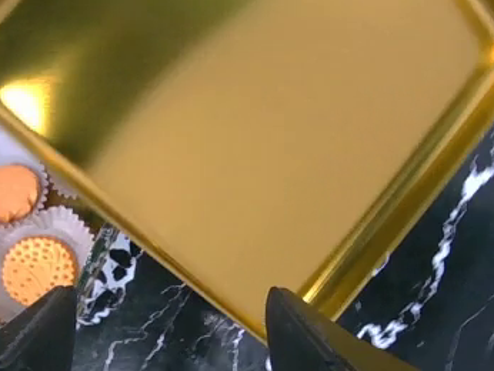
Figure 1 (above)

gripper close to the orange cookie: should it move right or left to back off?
Right.

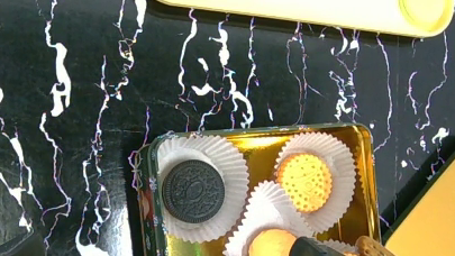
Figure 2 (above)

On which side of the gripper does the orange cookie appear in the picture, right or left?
Right.

